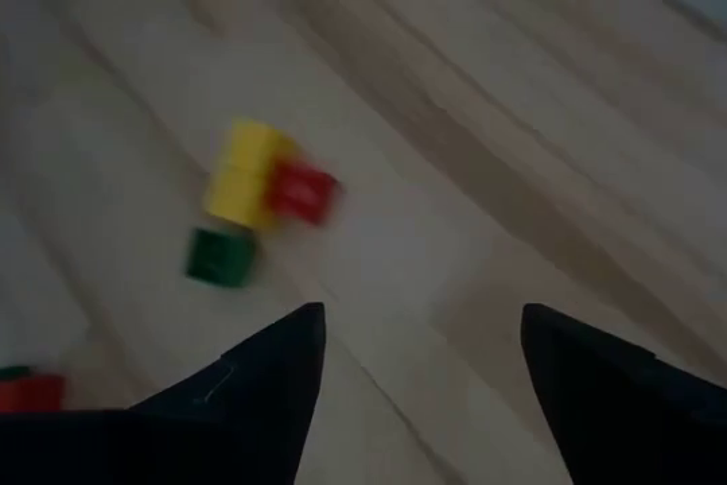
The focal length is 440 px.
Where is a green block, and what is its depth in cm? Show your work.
Location: (222, 251)
Opposite edges: (191, 250), (250, 263)
Size in the image = sqrt((250 - 191)**2 + (263 - 250)**2) = 60 px
Actual size ~ 3.7 cm
Distance = focal length * actual size / size in the image = 440 * 3.7 / 60 = 27.1 cm
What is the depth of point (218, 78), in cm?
30.8
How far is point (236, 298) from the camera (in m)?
0.284
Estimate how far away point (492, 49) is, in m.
0.255
